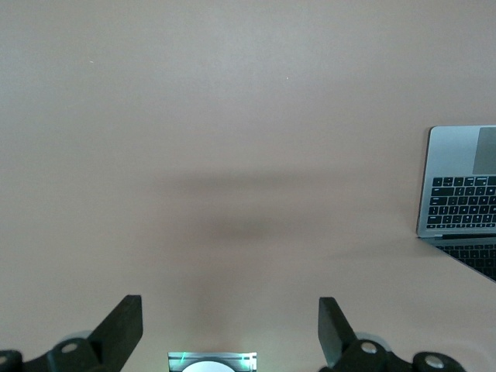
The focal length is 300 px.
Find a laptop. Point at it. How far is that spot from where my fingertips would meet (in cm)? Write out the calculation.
Where the fingertips would meet: pixel (231, 303), depth ~ 16.4 cm
Laptop: pixel (457, 212), depth ~ 55.8 cm
Forward = object depth - fingertip depth = 55.8 - 16.4 = 39.4 cm
Right of the fingertips ~ 39.9 cm
Down from the fingertips ~ -1.9 cm
Distance = sqrt(forward**2 + right**2 + down**2) = sqrt(39.4**2 + 39.9**2 + (-1.9)**2) = 56.1 cm
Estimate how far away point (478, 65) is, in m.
0.495
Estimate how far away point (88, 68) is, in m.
0.501
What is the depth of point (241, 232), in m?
0.578
